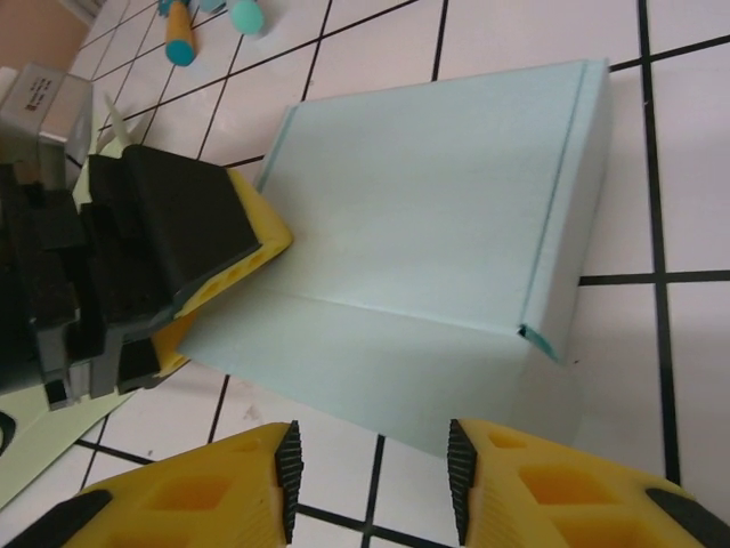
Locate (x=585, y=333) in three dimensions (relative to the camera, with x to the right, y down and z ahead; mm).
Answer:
(79, 20, 160)

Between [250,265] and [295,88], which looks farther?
[295,88]

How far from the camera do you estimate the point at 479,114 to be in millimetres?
169

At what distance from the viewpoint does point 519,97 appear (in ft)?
0.537

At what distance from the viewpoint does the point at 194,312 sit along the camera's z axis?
0.693 ft

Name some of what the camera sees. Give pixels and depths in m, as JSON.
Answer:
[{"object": "pale blue paper box", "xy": [434, 194], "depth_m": 0.167}]

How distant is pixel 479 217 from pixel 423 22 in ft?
0.601

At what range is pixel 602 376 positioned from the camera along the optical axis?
15.2 centimetres

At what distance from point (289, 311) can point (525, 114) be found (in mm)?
115

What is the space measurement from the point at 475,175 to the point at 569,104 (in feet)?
0.128

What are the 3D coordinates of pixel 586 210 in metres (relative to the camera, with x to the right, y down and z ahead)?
(0.080, -0.024, 0.161)

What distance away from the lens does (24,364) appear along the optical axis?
0.141 meters

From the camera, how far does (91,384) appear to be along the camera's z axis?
0.530ft

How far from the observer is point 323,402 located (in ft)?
0.507

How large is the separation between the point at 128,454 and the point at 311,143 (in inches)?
8.15

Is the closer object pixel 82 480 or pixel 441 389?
pixel 441 389

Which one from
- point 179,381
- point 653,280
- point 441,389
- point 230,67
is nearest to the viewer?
point 441,389

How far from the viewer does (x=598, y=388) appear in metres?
0.152
